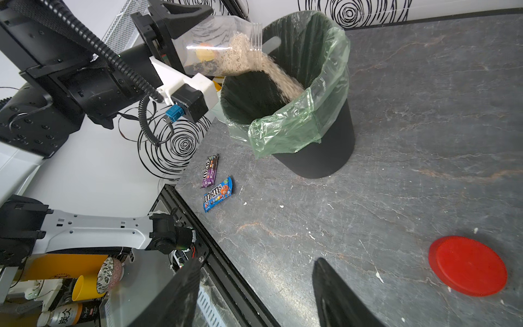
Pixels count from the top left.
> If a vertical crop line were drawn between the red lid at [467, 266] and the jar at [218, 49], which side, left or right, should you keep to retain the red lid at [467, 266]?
right
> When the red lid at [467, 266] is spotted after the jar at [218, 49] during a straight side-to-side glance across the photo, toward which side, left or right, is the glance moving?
right
